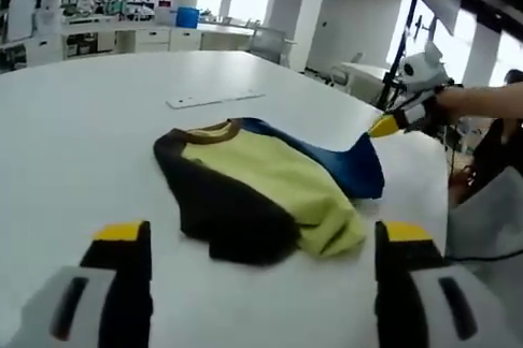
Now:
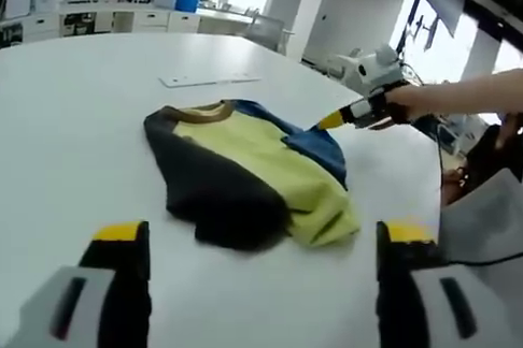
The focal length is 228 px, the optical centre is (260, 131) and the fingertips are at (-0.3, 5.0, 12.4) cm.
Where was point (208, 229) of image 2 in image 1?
[221, 247]
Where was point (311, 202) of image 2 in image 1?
[318, 216]
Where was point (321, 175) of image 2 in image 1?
[327, 189]
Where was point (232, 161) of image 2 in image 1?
[240, 181]
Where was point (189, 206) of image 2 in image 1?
[202, 226]
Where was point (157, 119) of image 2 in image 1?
[166, 143]
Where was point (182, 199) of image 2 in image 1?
[195, 220]
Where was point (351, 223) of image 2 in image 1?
[357, 234]
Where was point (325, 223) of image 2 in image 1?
[332, 235]
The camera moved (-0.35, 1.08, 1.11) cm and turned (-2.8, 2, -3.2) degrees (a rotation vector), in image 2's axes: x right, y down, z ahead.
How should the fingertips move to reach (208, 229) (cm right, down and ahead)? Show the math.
Match in image 1: (221, 247)
Lens distortion: too large to triangulate
Depth by eye ≈ 19.8 cm
Right of the camera ≈ -5.0 cm
Down from the camera ≈ 9.4 cm
Offset = (right, down, depth) - fingertips = (-5.0, 9.4, 19.8) - (-0.3, 5.0, 12.4) = (-4.7, 4.4, 7.4) cm
Between the fingers? no
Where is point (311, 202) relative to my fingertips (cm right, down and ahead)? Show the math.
Match in image 1: (318, 216)
Lens distortion: small
With the camera's turn undone = (318, 216) rotated by (2.8, -2, 3.2) degrees = (304, 206)
Parallax in x = 304 - 311 = -7 px, too small to triangulate
Depth by eye ≈ 22.9 cm
Right of the camera ≈ 5.4 cm
Down from the camera ≈ 7.6 cm
Offset = (right, down, depth) - fingertips = (5.4, 7.6, 22.9) - (-0.3, 5.0, 12.4) = (5.7, 2.6, 10.5) cm
Between the fingers? no
